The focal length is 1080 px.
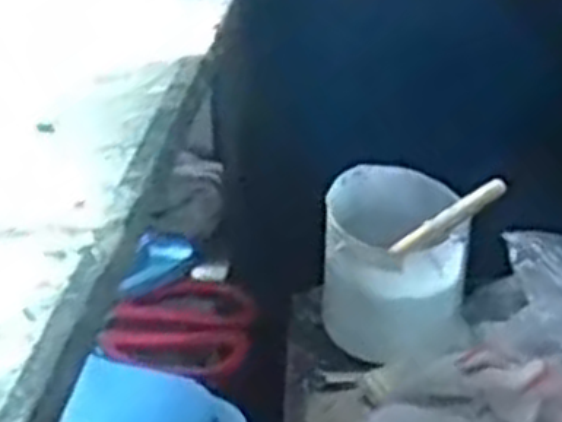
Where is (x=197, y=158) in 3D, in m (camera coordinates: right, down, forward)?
(-0.062, -0.039, 0.804)

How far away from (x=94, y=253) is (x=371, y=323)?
0.229 meters

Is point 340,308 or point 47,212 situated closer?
point 47,212

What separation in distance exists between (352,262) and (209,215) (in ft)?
0.554

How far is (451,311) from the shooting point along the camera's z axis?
65.8 centimetres

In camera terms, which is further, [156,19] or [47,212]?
[156,19]

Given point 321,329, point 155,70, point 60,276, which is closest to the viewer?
point 60,276

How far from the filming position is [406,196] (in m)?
0.698

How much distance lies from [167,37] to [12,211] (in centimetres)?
18.5

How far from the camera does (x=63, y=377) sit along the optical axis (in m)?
0.426

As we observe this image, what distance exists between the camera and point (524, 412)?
0.577 metres

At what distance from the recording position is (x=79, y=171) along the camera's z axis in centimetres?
54.4

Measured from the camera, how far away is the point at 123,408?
630mm

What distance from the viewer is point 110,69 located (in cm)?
63.9

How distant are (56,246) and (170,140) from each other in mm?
100

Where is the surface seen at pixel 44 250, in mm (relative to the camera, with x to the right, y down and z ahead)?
(-106, 17, 489)

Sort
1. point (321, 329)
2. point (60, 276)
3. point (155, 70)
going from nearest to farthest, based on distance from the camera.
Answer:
point (60, 276)
point (155, 70)
point (321, 329)

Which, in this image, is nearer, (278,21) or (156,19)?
(156,19)

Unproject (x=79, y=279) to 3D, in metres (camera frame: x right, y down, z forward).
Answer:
(-0.087, 0.029, 0.468)

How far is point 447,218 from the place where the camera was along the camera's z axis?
65.1cm

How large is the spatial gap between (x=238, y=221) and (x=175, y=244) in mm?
48

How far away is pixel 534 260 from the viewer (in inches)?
25.39

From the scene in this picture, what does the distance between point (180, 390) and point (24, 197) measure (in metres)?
0.168
